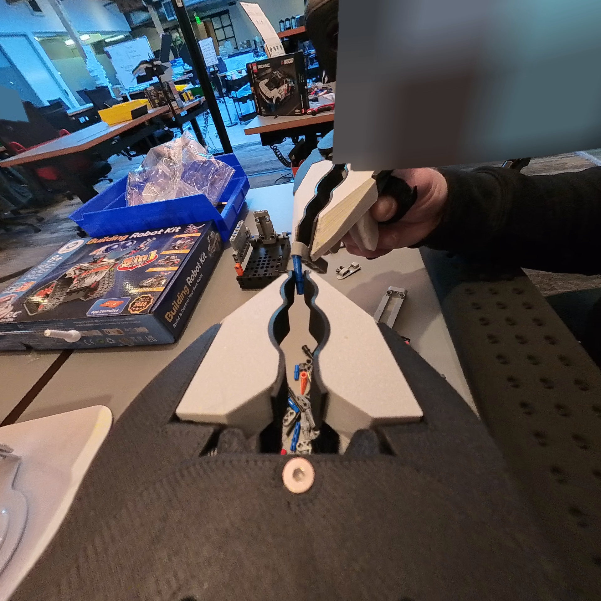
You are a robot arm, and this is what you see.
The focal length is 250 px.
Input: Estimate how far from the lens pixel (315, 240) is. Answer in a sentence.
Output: The distance from the camera to pixel (315, 240) is 15.2 cm.
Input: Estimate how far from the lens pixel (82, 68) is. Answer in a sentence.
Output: The distance from the camera to pixel (82, 68) is 499.7 cm.
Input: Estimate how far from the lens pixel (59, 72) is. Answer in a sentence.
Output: The distance from the camera to pixel (59, 72) is 492.3 cm.
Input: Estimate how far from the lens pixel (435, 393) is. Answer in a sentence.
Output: The distance from the camera to pixel (435, 393) is 6.9 cm.
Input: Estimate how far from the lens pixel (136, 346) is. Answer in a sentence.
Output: The distance from the camera to pixel (136, 346) is 34.8 cm.
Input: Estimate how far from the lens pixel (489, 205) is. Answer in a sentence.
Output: The distance from the camera to pixel (489, 205) is 24.6 cm.
